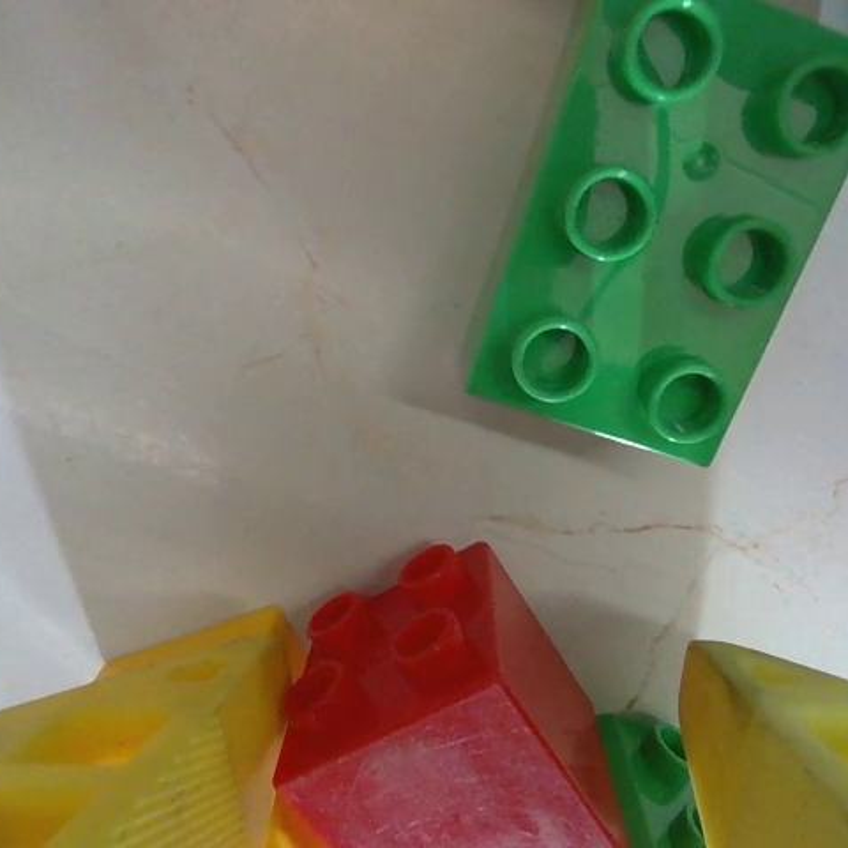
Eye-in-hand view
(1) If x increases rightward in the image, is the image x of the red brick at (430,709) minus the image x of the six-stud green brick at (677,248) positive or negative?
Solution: negative
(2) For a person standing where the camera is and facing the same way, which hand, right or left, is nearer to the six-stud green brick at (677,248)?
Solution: right
